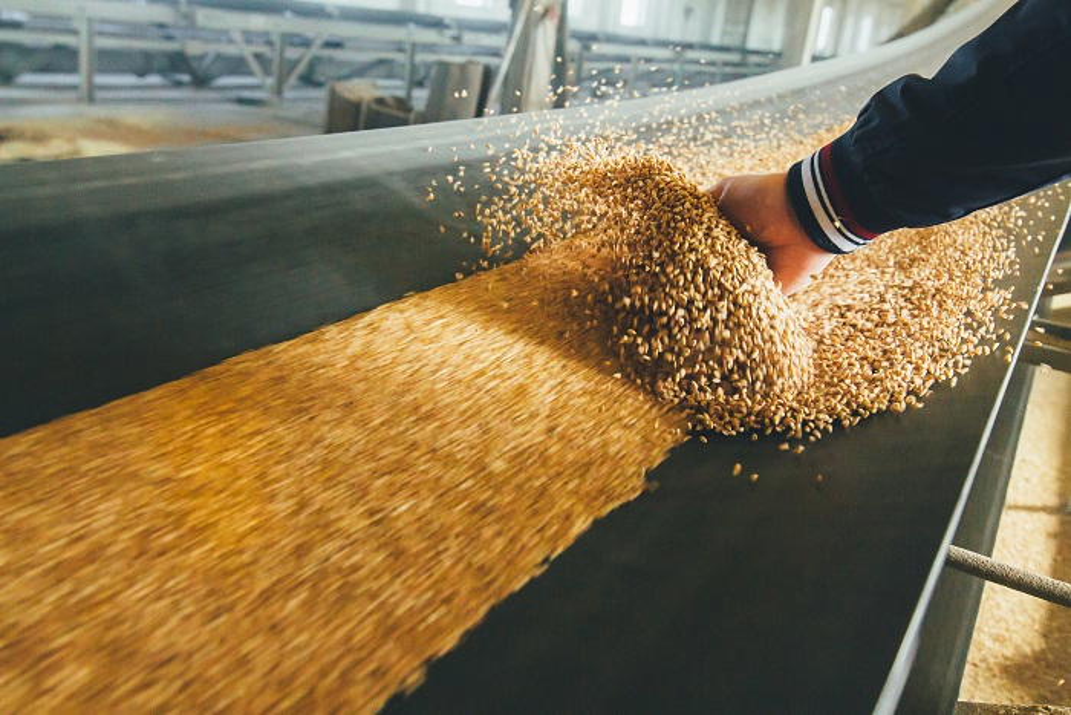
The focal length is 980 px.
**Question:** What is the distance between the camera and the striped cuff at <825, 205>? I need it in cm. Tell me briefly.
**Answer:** Looking through the camera, the striped cuff at <825, 205> is about 76.2 centimeters away.

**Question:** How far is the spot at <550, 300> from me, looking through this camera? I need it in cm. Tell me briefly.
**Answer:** Measured from the camera, the spot at <550, 300> is 85.4 centimeters away.

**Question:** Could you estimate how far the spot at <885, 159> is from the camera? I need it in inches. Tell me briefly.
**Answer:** The camera sees the spot at <885, 159> at a depth of 28.2 inches.

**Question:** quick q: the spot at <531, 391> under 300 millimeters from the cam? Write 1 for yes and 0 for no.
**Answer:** 0

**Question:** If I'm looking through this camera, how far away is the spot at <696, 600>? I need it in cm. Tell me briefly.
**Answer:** In this image, the depth of the spot at <696, 600> is roughly 56.5 centimeters.

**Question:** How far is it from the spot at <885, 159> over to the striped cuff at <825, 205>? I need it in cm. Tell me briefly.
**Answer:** The spot at <885, 159> and the striped cuff at <825, 205> are 6.1 centimeters apart.

